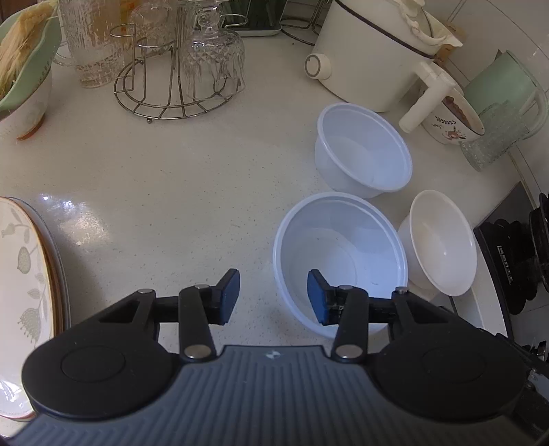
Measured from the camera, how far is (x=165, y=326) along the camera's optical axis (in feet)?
0.571

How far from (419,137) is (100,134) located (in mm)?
463

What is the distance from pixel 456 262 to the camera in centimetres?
25.0

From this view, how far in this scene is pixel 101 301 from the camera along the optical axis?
0.167 meters

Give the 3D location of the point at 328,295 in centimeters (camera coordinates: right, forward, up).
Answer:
(2.4, 11.0, -3.5)

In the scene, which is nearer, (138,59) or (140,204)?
(140,204)

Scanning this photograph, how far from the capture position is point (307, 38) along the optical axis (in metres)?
0.423

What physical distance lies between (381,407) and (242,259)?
0.602 feet

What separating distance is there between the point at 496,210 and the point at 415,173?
9.15 inches

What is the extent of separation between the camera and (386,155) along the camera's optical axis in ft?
0.951

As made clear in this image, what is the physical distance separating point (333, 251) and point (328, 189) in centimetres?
7.7

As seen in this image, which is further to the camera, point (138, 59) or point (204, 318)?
point (138, 59)

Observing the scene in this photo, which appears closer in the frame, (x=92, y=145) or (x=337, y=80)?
(x=92, y=145)

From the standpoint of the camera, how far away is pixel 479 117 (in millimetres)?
393

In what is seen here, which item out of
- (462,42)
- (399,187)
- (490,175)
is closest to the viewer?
(399,187)

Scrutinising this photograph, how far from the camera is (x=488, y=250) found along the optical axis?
30.1 cm

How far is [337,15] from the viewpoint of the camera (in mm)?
259

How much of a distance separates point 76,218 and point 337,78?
1.187 feet

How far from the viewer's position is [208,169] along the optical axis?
0.243m

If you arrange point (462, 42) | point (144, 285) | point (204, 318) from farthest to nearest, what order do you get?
point (462, 42) > point (144, 285) > point (204, 318)

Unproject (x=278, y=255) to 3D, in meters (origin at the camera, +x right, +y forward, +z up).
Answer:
(0.003, 0.175, -0.026)

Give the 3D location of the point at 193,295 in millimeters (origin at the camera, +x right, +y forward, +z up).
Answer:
(-31, 94, -30)

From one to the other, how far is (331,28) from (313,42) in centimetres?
16.0
